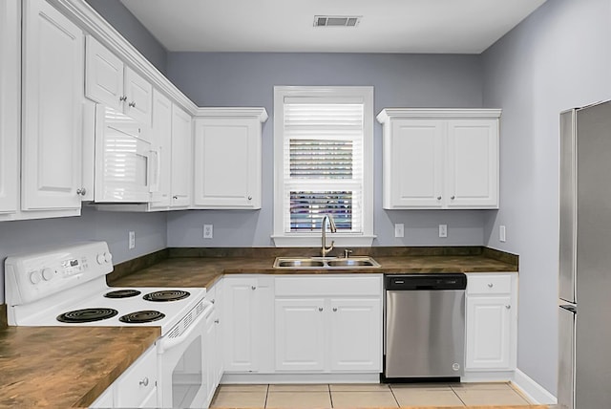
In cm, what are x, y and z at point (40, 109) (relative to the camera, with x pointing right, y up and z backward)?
(-91, 33, -168)

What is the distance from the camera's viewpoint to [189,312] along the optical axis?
240 centimetres

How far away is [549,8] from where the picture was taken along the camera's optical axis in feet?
10.2

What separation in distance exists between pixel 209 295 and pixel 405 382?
1.62 metres

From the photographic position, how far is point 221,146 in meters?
3.86

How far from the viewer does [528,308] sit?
3.38 meters

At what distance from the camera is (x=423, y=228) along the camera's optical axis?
422 centimetres

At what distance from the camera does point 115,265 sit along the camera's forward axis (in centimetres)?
304

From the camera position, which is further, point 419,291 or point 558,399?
point 419,291

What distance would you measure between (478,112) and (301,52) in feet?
5.07

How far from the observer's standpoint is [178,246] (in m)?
4.19

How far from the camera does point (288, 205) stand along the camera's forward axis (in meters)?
4.25

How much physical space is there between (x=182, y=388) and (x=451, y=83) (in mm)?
3271

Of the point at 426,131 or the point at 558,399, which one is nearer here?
the point at 558,399

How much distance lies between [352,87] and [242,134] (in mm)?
1056

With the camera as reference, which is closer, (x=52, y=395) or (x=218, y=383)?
(x=52, y=395)

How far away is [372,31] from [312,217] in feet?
5.24

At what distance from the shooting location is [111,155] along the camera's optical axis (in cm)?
214

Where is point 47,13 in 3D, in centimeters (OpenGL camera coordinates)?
(-91, 67, -173)

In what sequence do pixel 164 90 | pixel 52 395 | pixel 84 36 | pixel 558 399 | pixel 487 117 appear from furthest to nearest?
pixel 487 117
pixel 164 90
pixel 84 36
pixel 558 399
pixel 52 395

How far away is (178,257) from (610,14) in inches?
135

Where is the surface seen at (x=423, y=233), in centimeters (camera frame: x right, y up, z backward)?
(101, -25, -422)

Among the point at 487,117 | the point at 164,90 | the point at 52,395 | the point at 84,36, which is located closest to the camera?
the point at 52,395
